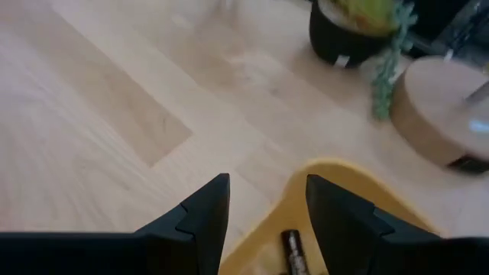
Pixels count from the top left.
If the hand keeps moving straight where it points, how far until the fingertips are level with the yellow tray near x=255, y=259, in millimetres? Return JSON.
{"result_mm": 34}
